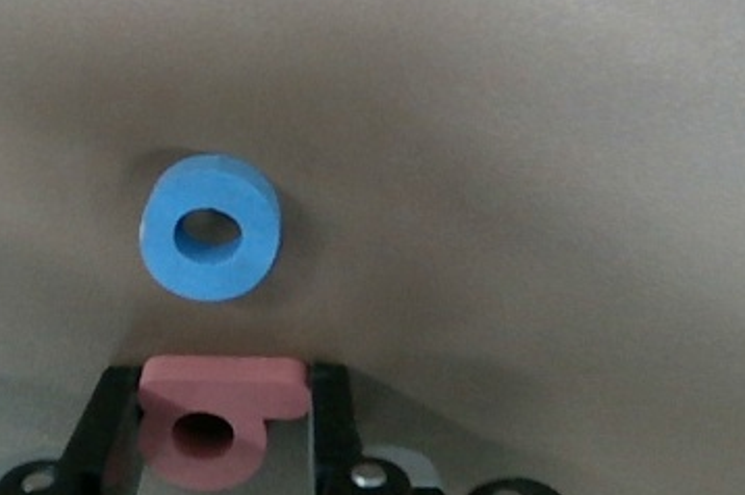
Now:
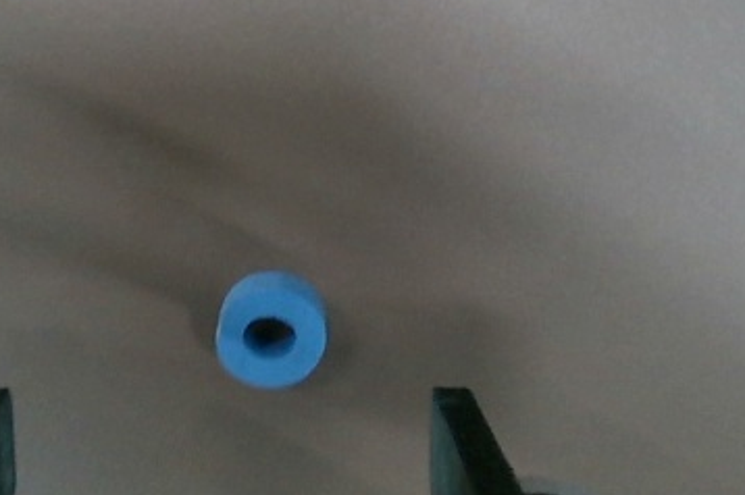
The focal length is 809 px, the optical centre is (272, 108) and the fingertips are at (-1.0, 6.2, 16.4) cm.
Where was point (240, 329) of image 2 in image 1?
[171, 220]
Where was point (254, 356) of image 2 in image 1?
[188, 260]
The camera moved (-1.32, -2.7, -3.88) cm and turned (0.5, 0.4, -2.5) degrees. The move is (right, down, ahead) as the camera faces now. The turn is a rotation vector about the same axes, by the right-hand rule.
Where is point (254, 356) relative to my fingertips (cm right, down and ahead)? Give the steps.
In image 1: (188, 260)
Lens distortion: small
With the camera's turn undone = (188, 260) rotated by (-0.5, -0.4, 2.5) degrees = (175, 263)
Disparity in y = 263 - 356 = -93 px
Pixels from centre = 263 - 108 = 155 px
Depth = (focal length × move down - pixels from centre × move ahead) / disparity = (809 × (-2.7) - 155 × (-3.88)) / (-93) = (-2184.3 - (-601.4)) / (-93) = -1582.9 / (-93) = 17.0 cm
Right of the camera = (x - centre x) × depth / focal length = (254 - 272) × 17.0 / 809 = -0.4 cm
Down from the camera = (y - centre y) × depth / focal length = (356 - 108) × 17.0 / 809 = 5.2 cm
Offset = (right, down, depth) - fingertips = (-0.4, 5.2, 17.0) - (-1.0, 6.2, 16.4) = (0.6, -1.0, 0.6) cm
Between the fingers? maybe
